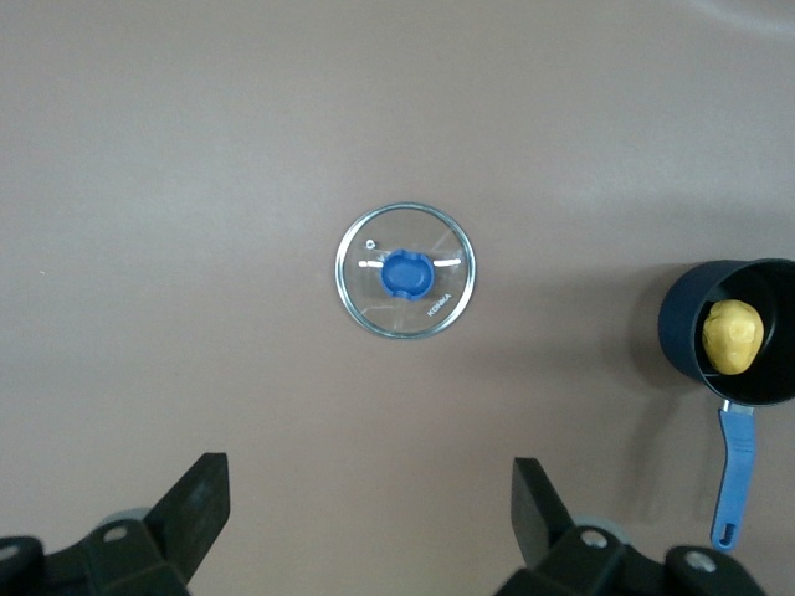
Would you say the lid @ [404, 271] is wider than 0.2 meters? no
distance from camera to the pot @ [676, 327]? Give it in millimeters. That's 572 millimeters.
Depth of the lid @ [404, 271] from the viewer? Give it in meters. The camera is 0.541 meters from the lid @ [404, 271].
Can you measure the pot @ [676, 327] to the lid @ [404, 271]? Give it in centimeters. Straight line: 33.4 centimeters.
